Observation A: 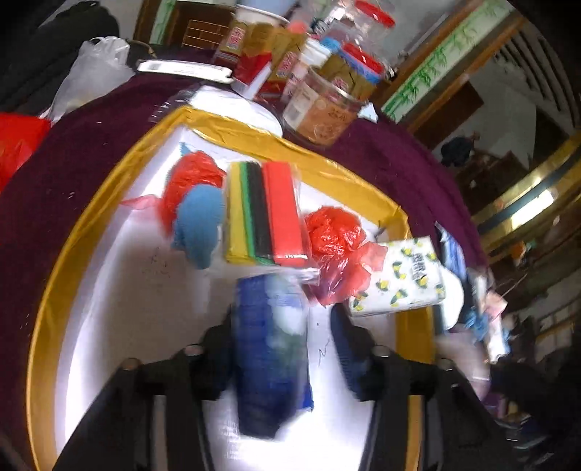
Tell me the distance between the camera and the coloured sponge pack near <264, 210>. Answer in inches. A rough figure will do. 6 inches
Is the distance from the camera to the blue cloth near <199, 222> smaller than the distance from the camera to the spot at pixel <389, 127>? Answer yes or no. Yes
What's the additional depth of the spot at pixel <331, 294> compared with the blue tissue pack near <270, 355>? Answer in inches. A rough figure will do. 2 inches
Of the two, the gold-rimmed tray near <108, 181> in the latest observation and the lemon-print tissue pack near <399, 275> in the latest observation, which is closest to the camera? The gold-rimmed tray
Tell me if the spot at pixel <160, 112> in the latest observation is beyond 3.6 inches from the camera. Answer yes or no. Yes
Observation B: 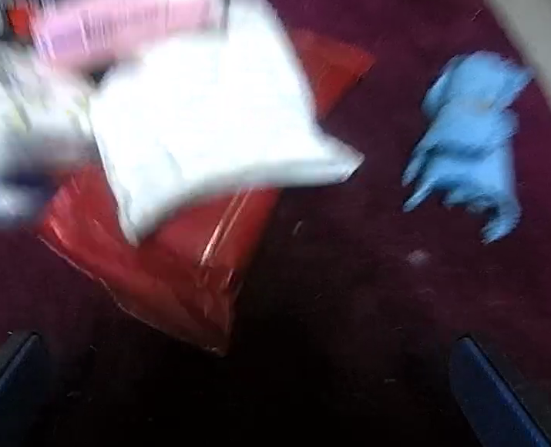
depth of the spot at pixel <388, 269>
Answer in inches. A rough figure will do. 7 inches
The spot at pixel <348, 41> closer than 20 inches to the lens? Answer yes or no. Yes
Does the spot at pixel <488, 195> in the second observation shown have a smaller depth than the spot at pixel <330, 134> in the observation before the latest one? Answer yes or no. Yes
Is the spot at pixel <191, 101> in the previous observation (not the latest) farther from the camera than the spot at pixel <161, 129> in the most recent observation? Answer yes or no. Yes
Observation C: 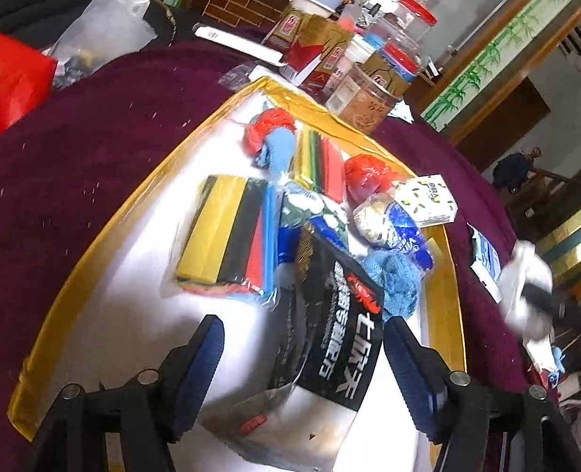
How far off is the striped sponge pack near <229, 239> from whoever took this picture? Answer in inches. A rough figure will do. 6 inches
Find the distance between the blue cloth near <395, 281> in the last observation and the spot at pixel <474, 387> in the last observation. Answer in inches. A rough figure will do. 5 inches
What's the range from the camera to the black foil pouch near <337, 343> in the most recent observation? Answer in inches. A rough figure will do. 5 inches
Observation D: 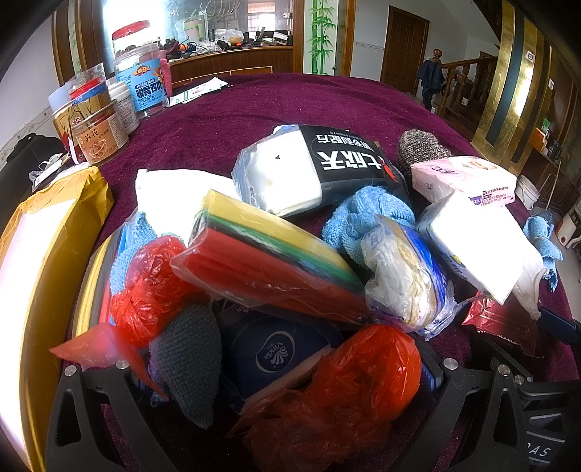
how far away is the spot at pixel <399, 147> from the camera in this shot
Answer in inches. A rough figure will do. 7 inches
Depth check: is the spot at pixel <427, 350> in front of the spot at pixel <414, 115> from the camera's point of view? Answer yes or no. Yes
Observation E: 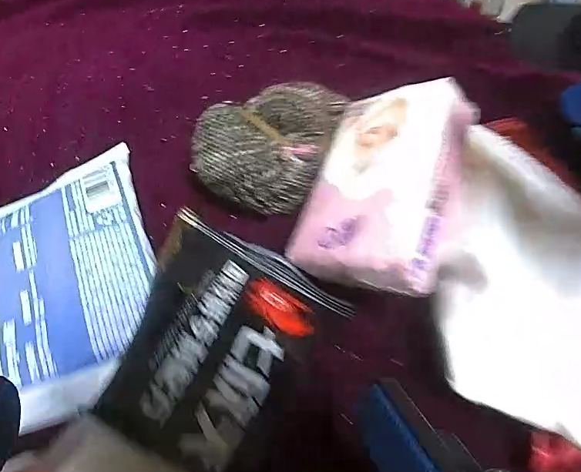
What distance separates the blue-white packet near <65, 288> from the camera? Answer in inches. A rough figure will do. 7 inches
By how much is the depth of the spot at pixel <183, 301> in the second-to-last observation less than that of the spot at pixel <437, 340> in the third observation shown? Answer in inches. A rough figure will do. 5 inches
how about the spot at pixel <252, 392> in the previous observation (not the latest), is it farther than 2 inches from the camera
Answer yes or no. Yes
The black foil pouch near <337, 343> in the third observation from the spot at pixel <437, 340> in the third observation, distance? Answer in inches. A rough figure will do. 5 inches
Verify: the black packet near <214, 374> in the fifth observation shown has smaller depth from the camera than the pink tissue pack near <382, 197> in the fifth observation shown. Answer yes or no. Yes
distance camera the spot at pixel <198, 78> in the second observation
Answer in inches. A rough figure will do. 7 inches
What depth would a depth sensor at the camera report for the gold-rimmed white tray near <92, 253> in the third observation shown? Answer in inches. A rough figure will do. 4 inches
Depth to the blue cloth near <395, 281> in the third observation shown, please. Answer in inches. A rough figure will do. 7 inches
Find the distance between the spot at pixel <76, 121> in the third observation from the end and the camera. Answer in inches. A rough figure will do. 6 inches
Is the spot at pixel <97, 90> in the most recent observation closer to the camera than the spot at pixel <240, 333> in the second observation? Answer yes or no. No
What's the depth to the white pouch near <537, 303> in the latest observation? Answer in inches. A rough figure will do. 5 inches
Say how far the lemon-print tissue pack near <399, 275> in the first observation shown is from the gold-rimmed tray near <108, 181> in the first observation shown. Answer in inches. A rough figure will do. 7 inches
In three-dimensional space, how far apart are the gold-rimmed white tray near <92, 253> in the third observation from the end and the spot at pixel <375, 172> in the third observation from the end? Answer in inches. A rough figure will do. 9 inches
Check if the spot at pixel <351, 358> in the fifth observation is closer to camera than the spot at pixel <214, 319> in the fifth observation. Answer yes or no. No
